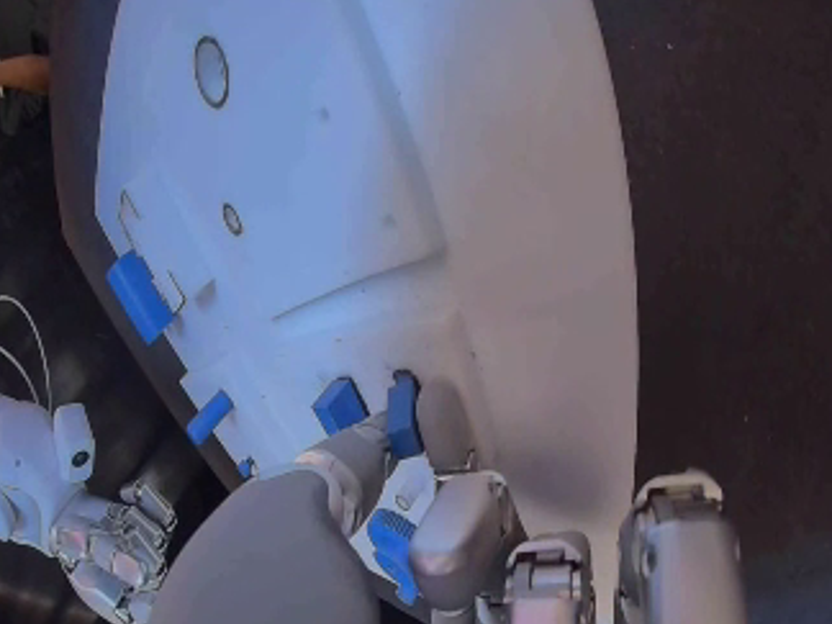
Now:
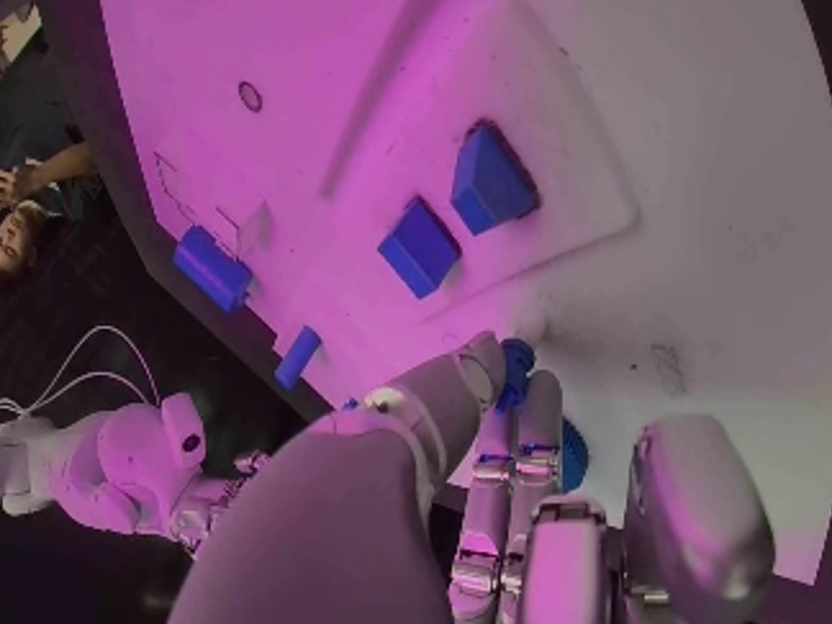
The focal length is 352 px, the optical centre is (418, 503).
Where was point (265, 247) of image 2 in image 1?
[200, 307]
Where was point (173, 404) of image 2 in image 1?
[67, 415]
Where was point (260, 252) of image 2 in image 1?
[194, 307]
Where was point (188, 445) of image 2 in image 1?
[77, 460]
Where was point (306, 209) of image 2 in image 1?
[250, 312]
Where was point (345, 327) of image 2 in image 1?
[259, 406]
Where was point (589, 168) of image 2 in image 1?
[473, 432]
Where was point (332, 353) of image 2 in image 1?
[242, 421]
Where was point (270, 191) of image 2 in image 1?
[222, 279]
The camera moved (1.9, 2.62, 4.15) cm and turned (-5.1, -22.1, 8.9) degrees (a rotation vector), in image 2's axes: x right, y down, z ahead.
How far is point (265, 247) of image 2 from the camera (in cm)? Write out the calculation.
Same point in image 1: (200, 307)
Lens distortion: too large to triangulate
Depth: about 19.7 cm
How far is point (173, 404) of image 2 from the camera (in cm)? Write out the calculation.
Same point in image 1: (67, 415)
Lens distortion: too large to triangulate
Depth: about 28.4 cm
